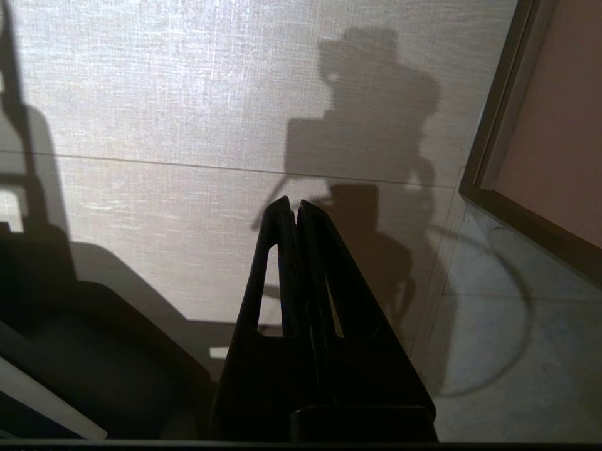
1. Locate the dark-framed panel and estimate the distance from the camera (centimetres).
(582, 125), 30.9 cm
2. please estimate depth for the surface at (414, 237)
46.4 cm
3. How far is the surface at (52, 357) from me, looking through this camera?
30.4 cm
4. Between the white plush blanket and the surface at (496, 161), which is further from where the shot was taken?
can't see any white plush blanket
